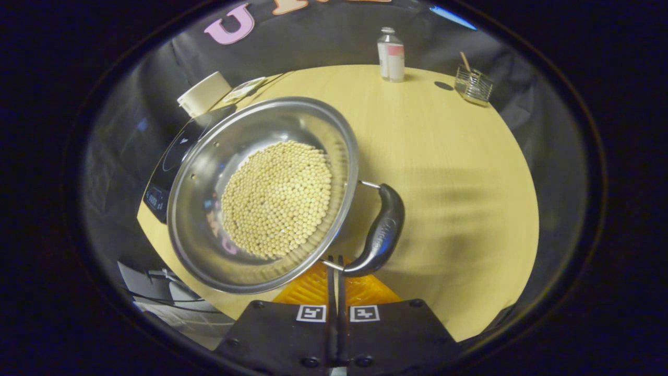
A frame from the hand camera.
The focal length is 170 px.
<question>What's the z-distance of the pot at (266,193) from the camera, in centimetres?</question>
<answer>It's about 21.4 cm away.</answer>
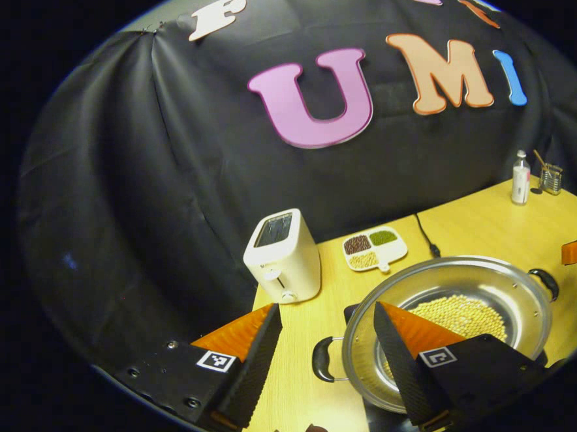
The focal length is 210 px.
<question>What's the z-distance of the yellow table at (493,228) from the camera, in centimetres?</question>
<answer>It's about 35.3 cm away.</answer>
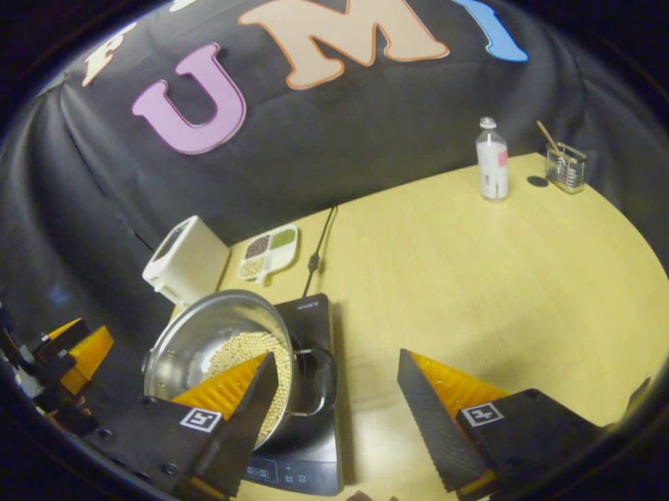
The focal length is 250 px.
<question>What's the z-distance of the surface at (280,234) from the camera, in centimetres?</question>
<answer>It's about 57.8 cm away.</answer>
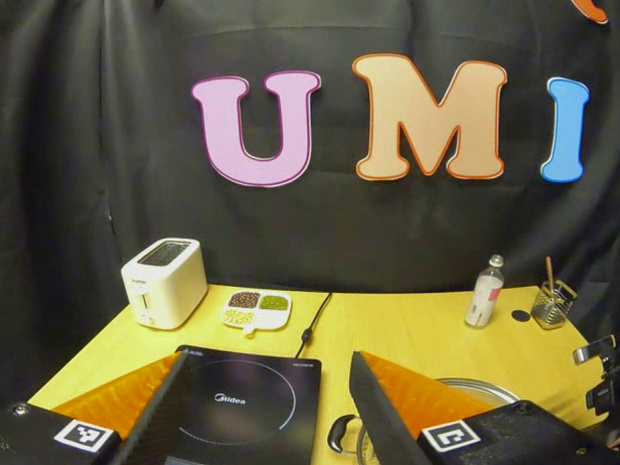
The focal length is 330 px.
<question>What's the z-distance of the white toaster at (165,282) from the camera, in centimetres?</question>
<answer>It's about 58.7 cm away.</answer>
